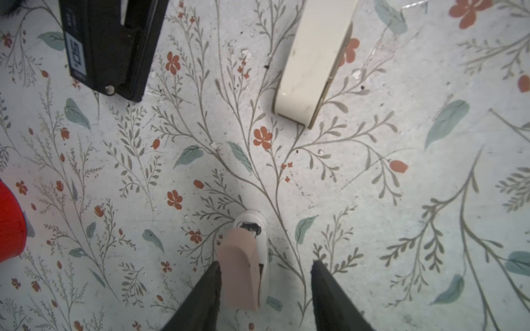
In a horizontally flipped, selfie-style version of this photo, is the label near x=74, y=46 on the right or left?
right

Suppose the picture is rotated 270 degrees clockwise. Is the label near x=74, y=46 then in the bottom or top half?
bottom

